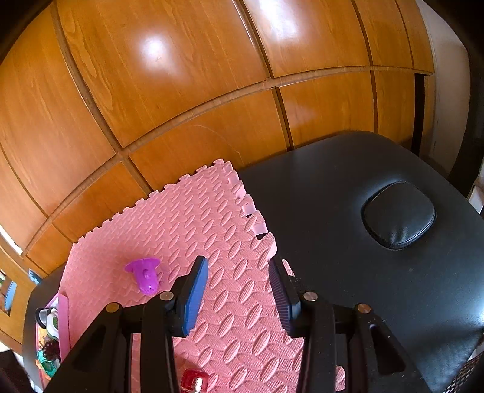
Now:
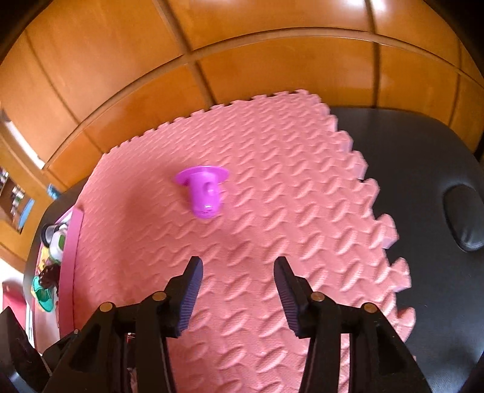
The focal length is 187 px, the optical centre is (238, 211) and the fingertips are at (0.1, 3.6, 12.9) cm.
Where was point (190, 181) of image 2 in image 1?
[134, 269]
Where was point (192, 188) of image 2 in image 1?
[136, 274]
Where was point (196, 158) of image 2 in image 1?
[141, 247]
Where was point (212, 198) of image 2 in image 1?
[149, 280]
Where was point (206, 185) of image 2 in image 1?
[144, 271]
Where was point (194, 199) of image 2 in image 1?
[139, 282]
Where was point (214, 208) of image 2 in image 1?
[153, 287]
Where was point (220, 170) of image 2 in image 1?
[152, 259]
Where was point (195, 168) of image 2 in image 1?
[137, 260]
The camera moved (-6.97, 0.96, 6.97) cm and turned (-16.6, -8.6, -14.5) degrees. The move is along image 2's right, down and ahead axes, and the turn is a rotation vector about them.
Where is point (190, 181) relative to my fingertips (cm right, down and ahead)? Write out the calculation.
Same point in image 1: (134, 269)
Lens distortion: too large to triangulate
Depth ≈ 18.1 cm
Right of the camera = (x - centre x) · depth / focal length = (190 - 238) · 18.1 / 187 = -4.6 cm
Down from the camera = (y - centre y) · depth / focal length = (181 - 211) · 18.1 / 187 = -2.9 cm
Offset = (right, down, depth) - fingertips = (-4.6, -2.9, 18.1) - (0.1, 3.6, 12.9) = (-4.7, -6.5, 5.2) cm
Is that point where the fingertips would close? no
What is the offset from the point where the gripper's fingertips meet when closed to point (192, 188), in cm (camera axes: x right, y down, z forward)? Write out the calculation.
Same point in image 1: (136, 274)
Lens distortion: too large to triangulate
Depth ≈ 18.0 cm
Right of the camera = (x - centre x) · depth / focal length = (192 - 238) · 18.0 / 187 = -4.4 cm
Down from the camera = (y - centre y) · depth / focal length = (188 - 211) · 18.0 / 187 = -2.2 cm
Offset = (right, down, depth) - fingertips = (-4.4, -2.2, 18.0) - (0.1, 3.6, 12.9) = (-4.5, -5.8, 5.1) cm
Is that point where the fingertips would close? no
